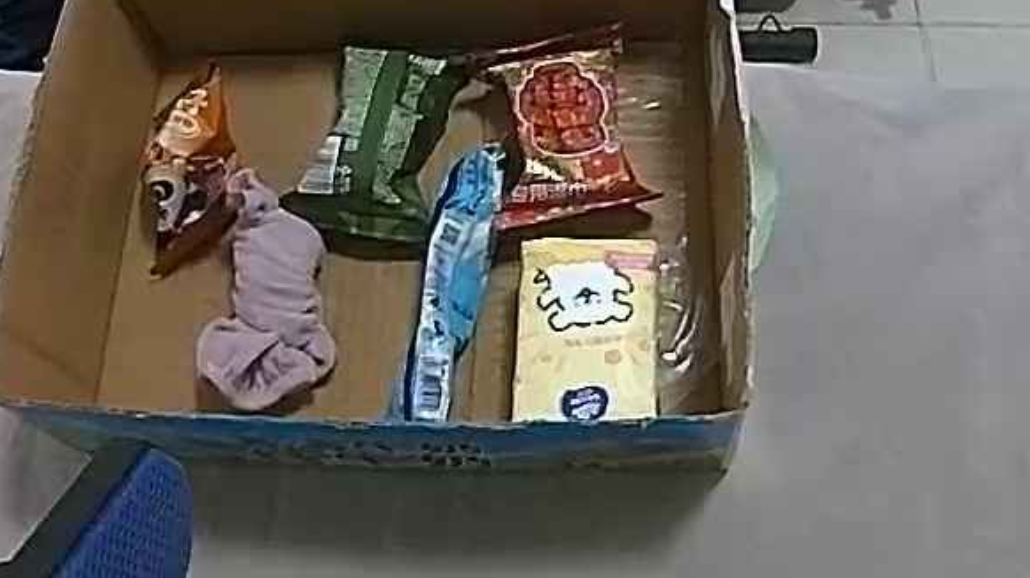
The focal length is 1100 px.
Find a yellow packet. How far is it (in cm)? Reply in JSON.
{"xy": [584, 332], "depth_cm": 47.7}
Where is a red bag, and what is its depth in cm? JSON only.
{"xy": [569, 126], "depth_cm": 54.5}
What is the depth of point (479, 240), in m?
0.530
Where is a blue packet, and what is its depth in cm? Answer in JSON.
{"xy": [454, 279], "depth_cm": 51.7}
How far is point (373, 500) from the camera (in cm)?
48.4
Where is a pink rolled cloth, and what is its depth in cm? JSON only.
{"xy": [268, 307], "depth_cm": 48.9}
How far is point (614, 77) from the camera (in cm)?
57.0
